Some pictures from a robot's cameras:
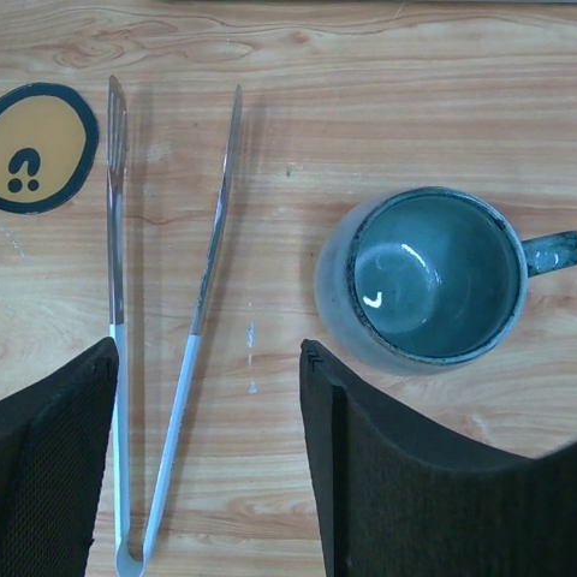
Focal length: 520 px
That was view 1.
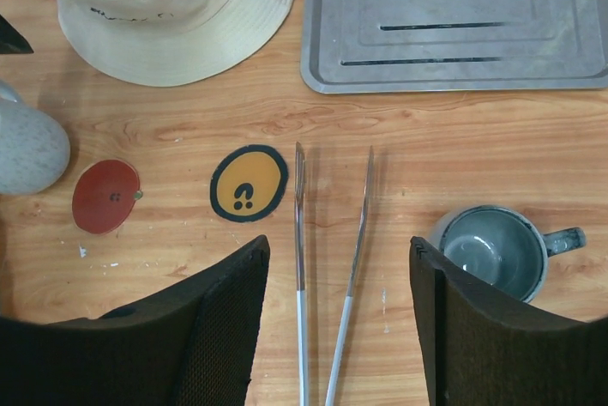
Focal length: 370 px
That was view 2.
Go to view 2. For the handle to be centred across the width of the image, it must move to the left.
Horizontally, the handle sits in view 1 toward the right.
